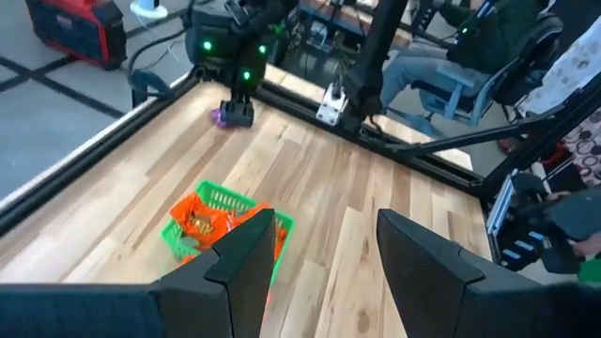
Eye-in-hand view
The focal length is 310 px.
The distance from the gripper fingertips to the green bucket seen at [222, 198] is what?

About 37.4 cm.

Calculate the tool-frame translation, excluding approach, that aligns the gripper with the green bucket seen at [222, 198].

Left 13.3 cm and down 13.9 cm.

